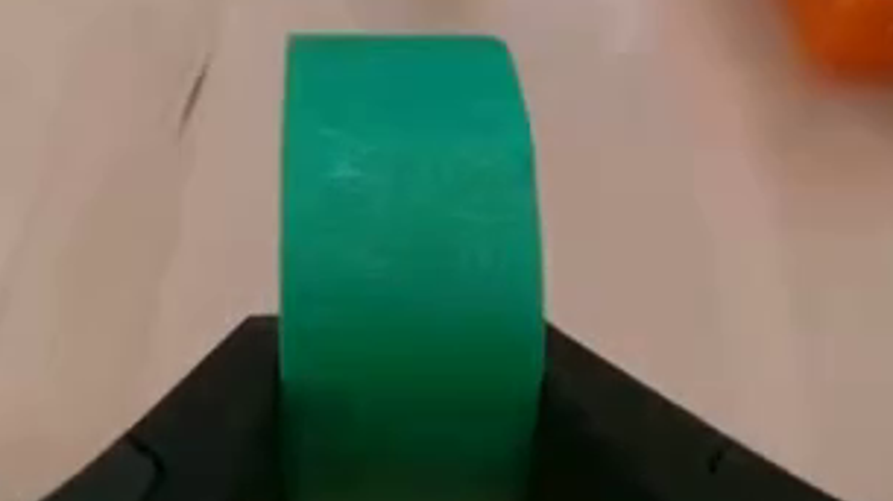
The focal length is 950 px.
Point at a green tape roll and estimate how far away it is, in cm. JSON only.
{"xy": [414, 332], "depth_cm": 8.5}
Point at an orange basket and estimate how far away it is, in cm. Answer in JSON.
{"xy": [888, 27], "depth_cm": 31.5}
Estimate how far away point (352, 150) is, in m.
0.09
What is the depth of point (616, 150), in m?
0.32
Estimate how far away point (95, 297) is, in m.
0.28
